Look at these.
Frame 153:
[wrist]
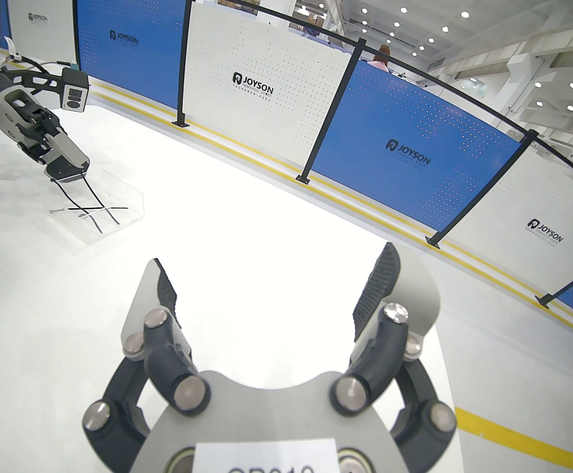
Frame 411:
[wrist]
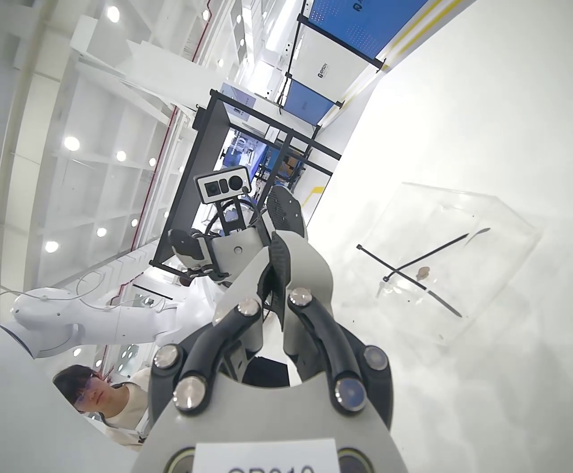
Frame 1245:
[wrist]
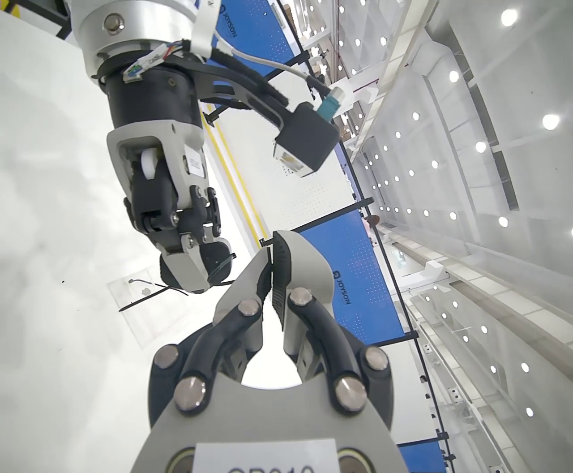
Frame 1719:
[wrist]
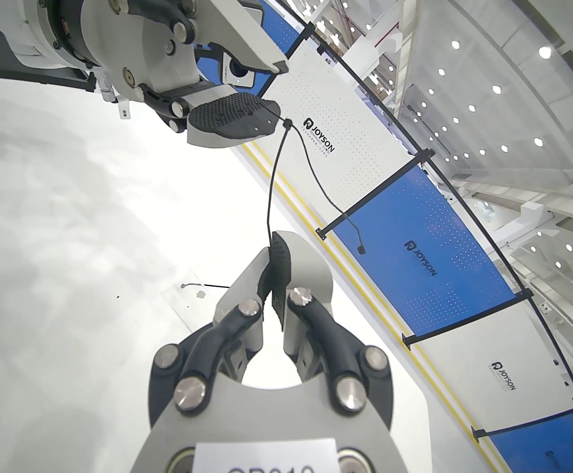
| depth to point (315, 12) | 5.40 metres |
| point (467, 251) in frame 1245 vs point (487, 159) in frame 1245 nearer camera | point (487, 159) in frame 1245 |
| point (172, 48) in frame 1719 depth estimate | 0.11 metres |
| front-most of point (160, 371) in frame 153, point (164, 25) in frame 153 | point (160, 371) in frame 153 |
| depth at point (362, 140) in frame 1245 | 7.40 metres |
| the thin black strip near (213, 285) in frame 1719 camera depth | 0.31 metres |
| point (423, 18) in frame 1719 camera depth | 4.17 metres |
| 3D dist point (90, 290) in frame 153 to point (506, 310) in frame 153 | 2.79 metres |
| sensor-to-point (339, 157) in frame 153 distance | 1.74 metres |
